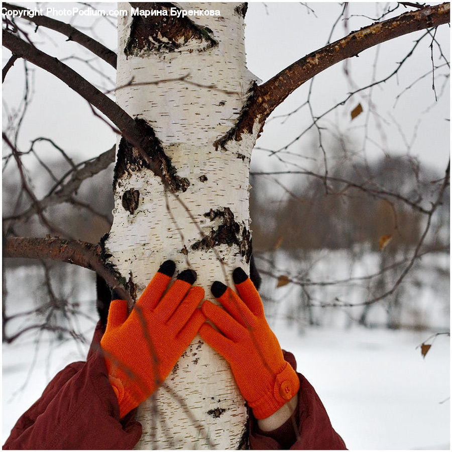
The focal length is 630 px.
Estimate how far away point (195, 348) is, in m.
0.85
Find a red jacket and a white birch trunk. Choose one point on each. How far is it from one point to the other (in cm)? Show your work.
Red jacket: at (103, 429), depth: about 82.7 cm
White birch trunk: at (172, 223), depth: about 85.0 cm
Offset in the image plane: about 28.4 cm
Depth offset = 85.0 - 82.7 = 2.3 cm
Total distance = sqrt(offset in the image plane^2 + depth offset^2) = sqrt(28.4^2 + 2.3^2) = 28.5 cm
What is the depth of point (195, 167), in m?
0.86
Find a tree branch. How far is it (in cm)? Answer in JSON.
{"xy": [332, 57], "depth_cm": 88.7}
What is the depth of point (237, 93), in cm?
89.3
